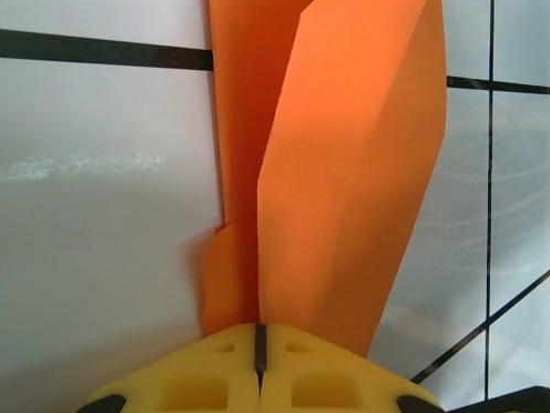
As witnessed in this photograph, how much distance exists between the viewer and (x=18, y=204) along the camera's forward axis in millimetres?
63

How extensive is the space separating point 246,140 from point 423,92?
74 mm

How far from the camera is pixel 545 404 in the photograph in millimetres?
108

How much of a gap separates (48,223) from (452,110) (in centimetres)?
13.8

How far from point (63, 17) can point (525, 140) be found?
0.210 meters

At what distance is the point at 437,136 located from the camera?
0.487 feet

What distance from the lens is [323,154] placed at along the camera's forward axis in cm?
10.1

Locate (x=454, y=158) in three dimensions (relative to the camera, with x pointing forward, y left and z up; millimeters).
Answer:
(160, -65, 18)

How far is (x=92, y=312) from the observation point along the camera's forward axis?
73 millimetres

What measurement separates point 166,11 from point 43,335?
0.192ft

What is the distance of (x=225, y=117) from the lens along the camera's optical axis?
8.7cm

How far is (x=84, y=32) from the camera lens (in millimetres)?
67

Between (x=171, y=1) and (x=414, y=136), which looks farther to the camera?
(x=414, y=136)

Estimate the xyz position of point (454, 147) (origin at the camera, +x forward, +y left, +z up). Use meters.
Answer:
(0.159, -0.064, 0.021)

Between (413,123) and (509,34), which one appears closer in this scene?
(413,123)

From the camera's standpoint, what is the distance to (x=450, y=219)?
0.533 feet

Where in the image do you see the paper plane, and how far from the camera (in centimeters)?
(344, 139), 10.5 centimeters

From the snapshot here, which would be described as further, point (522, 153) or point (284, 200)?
point (522, 153)
